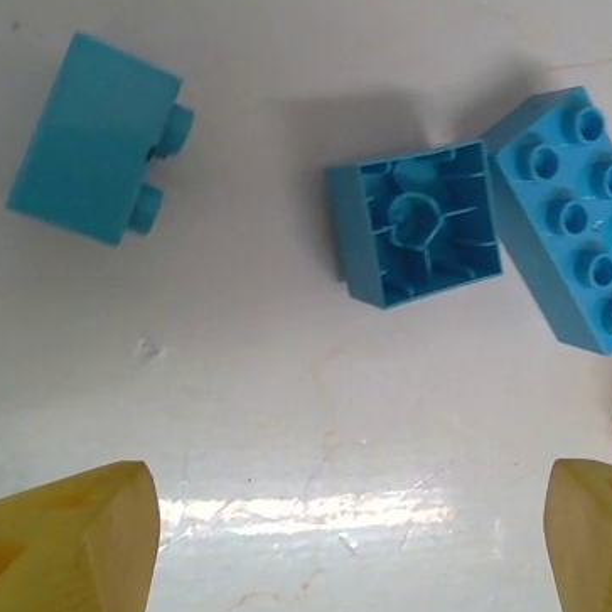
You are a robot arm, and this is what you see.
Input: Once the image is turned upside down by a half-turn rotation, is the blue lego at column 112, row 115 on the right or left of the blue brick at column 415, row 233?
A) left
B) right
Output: B) right
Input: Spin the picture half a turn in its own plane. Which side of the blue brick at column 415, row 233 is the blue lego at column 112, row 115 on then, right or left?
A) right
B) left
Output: A) right
